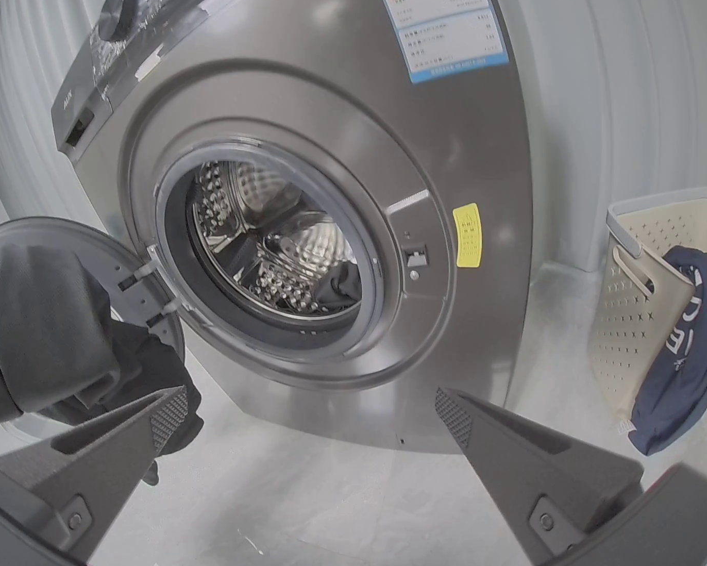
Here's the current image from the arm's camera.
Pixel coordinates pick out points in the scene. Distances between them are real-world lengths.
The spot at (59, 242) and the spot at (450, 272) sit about 49.8 centimetres from each other.
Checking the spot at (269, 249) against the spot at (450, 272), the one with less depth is the spot at (450, 272).
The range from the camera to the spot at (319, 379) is 41.3 centimetres.
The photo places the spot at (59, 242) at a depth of 23.4 centimetres.
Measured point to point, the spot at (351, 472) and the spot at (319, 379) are 26.2 centimetres apart.
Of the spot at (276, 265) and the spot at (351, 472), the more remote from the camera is the spot at (276, 265).
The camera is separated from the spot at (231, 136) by 20.5 centimetres.
